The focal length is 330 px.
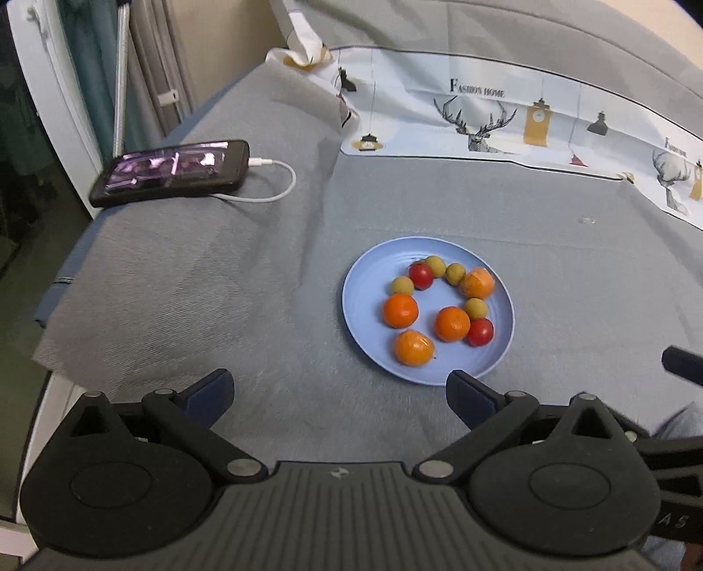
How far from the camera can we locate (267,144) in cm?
34.2

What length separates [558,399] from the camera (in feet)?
0.981

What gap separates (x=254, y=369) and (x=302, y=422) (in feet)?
0.199

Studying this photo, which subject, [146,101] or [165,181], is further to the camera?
[146,101]

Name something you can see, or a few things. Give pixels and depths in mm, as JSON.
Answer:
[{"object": "printed cloth", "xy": [505, 119], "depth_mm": 578}]

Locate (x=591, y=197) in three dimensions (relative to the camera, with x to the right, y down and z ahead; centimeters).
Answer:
(50.1, -19.4, 49.9)

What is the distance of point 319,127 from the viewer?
1.399ft

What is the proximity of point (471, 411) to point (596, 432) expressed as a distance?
0.052 m

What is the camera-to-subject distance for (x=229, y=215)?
265 millimetres

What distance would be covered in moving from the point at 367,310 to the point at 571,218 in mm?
426

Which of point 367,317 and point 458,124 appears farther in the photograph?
point 458,124

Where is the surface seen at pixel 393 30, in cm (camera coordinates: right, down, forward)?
(9.8, -51.6, 48.1)

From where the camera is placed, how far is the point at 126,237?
218 mm

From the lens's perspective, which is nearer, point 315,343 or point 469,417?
point 469,417

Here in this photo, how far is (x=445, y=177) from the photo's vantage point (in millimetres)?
530

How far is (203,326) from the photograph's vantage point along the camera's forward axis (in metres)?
0.217

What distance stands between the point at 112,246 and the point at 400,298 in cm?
27.9

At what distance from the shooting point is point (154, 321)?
0.644ft
